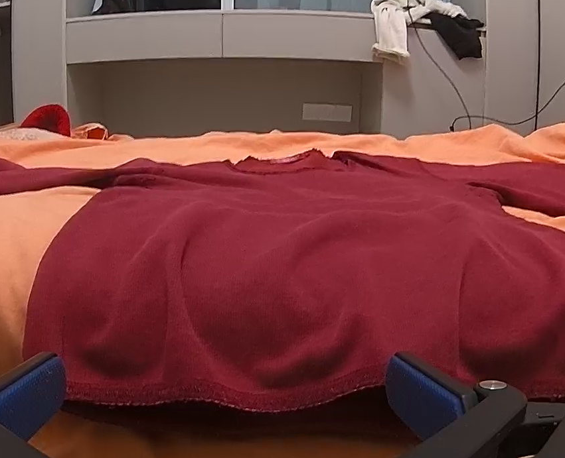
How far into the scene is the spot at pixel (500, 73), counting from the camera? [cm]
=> 208.2 cm.
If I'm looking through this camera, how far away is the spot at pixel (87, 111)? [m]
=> 2.346 m.
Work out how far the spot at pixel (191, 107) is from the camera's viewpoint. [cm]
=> 268.3 cm.
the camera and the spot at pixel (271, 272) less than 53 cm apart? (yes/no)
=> Yes.
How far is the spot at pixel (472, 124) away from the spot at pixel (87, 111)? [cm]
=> 186.8 cm.
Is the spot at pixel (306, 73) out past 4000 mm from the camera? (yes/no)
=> No.
